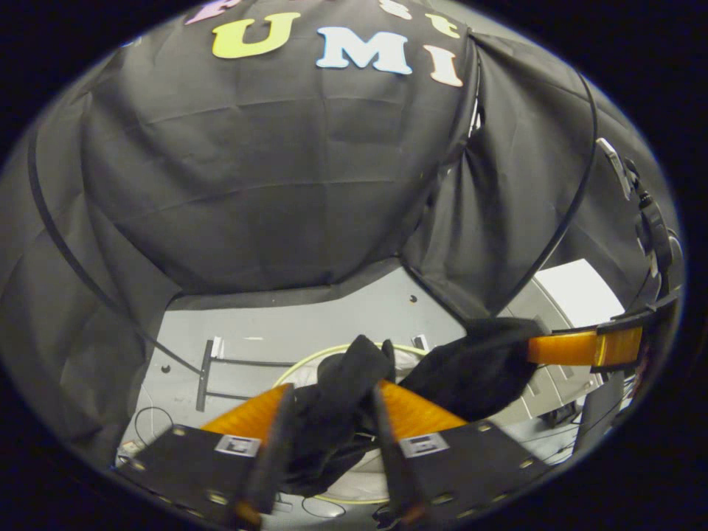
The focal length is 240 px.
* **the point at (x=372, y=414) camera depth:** 98 millimeters
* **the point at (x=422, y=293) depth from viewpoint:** 1040 millimeters
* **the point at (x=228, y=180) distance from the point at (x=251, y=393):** 787 millimeters
